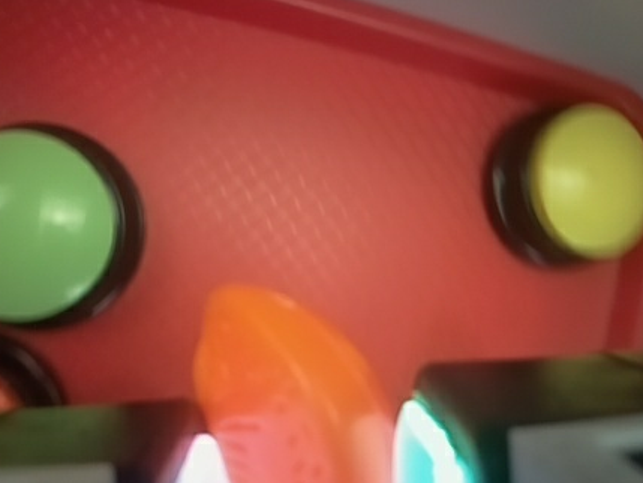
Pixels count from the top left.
Prompt: Is the spot at pixel (x=114, y=90) nearer than 10 centimetres to the camera or not? Reply YES or NO.
Response: NO

Prompt: Is the spot at pixel (x=340, y=254) nearer than 10 centimetres to the camera or not? Reply YES or NO.
Response: NO

Prompt: Is the spot at pixel (x=306, y=266) nearer than 13 centimetres to the camera or not? Reply YES or NO.
Response: NO

Prompt: Is the spot at pixel (x=173, y=60) nearer than 9.5 centimetres to the camera or not? Reply YES or NO.
Response: NO

